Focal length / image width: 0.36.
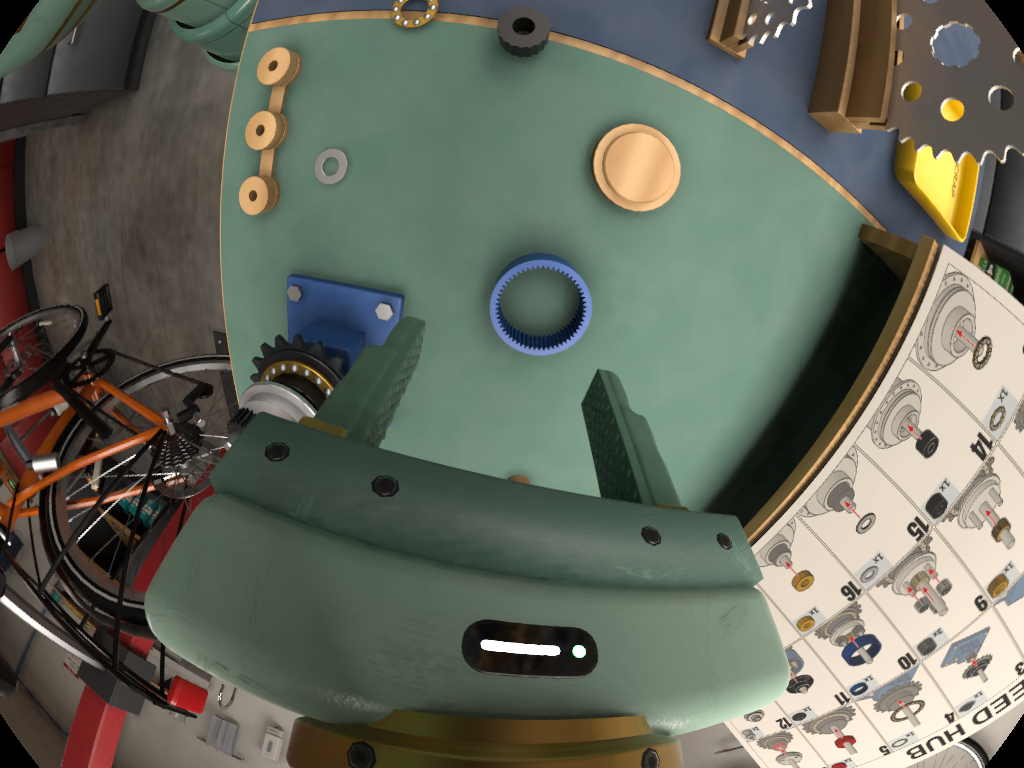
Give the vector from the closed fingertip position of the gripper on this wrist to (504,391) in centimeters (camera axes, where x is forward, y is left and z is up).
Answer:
(9.0, 0.3, -1.3)

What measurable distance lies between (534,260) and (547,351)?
53mm

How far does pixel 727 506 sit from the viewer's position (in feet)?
1.022

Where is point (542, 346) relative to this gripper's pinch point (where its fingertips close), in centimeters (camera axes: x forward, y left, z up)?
(5.7, -1.9, 1.3)

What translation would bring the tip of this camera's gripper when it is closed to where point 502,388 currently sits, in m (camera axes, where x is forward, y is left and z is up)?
(0.089, 0.005, -0.011)

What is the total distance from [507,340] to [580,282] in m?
0.051

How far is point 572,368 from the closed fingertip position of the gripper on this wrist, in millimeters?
90

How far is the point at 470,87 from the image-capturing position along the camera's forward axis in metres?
0.145

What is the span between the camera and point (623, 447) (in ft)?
0.363

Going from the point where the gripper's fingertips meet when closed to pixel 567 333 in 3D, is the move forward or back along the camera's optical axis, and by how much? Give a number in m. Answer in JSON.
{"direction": "forward", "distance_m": 0.057}

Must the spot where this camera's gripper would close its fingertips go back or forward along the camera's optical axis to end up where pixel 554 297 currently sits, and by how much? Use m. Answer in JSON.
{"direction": "forward", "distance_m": 0.055}

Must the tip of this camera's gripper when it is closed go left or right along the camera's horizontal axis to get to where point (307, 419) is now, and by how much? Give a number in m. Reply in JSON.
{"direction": "left", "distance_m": 0.045}

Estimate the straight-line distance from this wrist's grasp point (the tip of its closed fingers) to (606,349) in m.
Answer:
0.095

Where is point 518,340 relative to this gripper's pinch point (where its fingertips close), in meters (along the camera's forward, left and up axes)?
(0.054, -0.005, 0.016)

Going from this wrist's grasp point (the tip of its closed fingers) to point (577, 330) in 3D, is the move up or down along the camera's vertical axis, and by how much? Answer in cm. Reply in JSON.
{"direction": "up", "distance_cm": 2.1}

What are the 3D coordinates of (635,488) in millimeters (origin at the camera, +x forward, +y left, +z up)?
(96, -35, -29)

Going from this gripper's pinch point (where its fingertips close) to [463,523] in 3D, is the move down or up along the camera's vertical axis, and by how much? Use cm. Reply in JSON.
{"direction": "down", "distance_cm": 3.1}

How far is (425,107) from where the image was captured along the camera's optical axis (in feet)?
0.492

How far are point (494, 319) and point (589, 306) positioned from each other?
0.052m

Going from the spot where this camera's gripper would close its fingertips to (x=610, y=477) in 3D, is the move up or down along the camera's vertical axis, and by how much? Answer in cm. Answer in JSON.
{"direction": "down", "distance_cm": 3.9}
